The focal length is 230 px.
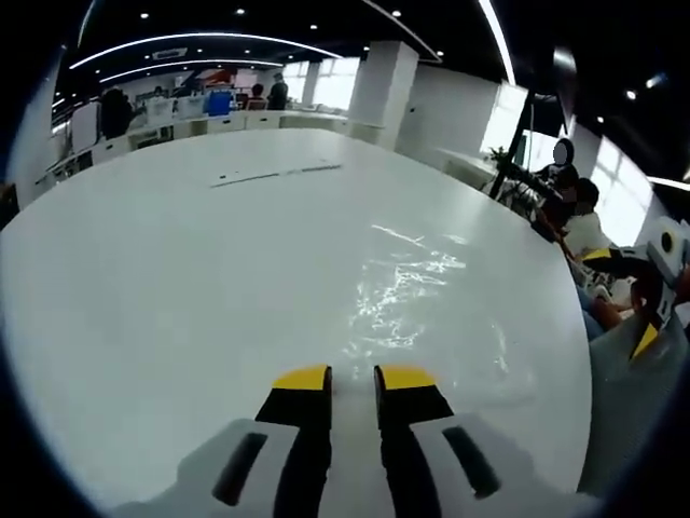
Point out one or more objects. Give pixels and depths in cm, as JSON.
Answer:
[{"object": "white desk", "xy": [162, 280], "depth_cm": 14.9}, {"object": "zip bag", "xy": [414, 296], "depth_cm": 20.4}]

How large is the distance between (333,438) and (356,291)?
0.395 feet

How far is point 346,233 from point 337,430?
0.675ft

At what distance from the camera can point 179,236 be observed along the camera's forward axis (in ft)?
0.65

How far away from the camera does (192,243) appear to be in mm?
195

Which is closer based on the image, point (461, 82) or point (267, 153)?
point (267, 153)

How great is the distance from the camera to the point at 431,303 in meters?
0.20

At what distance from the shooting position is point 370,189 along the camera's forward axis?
1.343 feet

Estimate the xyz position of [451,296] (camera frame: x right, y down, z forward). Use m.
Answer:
(0.101, 0.037, 0.213)

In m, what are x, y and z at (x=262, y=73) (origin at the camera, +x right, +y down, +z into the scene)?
(-2.112, -4.408, 3.761)

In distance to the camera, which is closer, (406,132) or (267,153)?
(267,153)

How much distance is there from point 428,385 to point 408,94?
4885 mm

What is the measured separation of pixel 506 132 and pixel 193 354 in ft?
16.35

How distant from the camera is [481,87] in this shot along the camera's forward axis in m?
3.00

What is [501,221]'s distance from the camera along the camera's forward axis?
0.48m

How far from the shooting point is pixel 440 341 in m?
0.17

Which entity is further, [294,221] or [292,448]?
[294,221]

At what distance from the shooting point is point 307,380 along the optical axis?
0.282 feet
